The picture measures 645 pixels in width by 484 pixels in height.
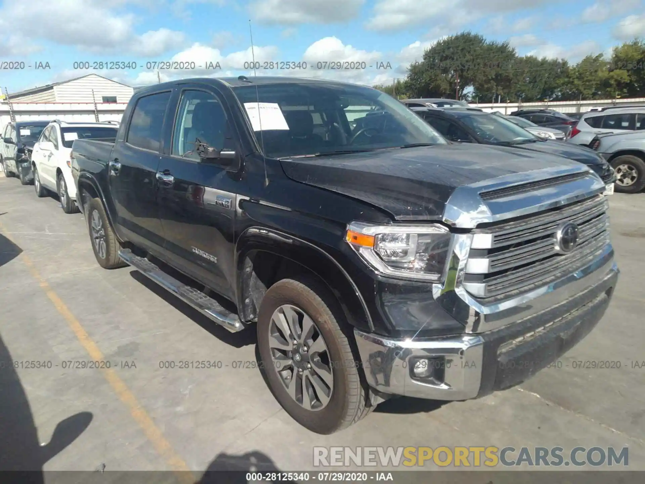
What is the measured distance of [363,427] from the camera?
3.03 metres

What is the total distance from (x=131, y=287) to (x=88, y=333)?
1.14m

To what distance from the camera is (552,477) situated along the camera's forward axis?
2.62 m

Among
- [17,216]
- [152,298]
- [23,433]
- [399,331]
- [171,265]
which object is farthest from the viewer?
[17,216]

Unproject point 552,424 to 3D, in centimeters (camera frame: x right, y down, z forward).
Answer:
(140, 111, 300)

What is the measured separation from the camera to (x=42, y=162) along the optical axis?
10.5 meters

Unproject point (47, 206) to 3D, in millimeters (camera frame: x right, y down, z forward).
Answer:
(-5949, -760, 10672)

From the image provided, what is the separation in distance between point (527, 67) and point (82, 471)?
70.1 m

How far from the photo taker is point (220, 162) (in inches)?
128

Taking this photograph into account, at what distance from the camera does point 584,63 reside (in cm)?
5616

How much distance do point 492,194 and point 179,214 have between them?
239 cm

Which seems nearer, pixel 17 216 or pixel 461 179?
pixel 461 179

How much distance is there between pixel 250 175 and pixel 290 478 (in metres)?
1.77

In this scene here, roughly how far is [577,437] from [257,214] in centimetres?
230

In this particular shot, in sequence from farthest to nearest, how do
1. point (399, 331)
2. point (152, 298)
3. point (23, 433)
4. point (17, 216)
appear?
point (17, 216) > point (152, 298) > point (23, 433) > point (399, 331)

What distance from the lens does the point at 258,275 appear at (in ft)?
10.7

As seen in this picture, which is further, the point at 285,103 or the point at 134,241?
the point at 134,241

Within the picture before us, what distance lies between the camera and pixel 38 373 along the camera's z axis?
3797 millimetres

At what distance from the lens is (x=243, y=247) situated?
3.10 m

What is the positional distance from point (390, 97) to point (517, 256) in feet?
8.08

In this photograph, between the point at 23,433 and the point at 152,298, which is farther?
the point at 152,298

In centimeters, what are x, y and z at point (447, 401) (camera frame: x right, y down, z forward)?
(69, 88, 272)

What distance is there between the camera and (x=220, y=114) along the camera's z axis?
3.54 m
